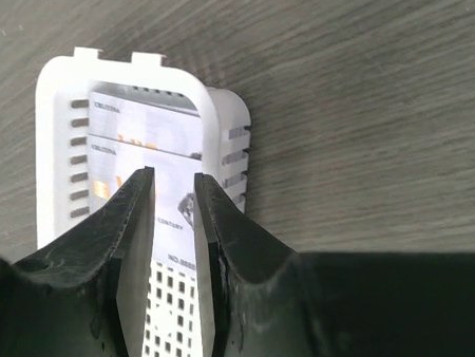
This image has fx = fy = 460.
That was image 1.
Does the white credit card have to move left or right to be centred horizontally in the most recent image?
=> Right.
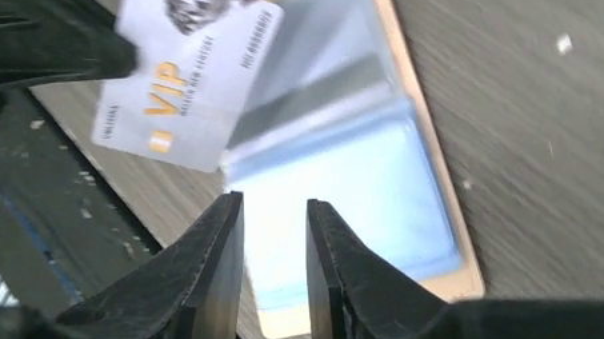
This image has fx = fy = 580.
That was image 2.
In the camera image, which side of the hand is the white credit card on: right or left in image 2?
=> Left.
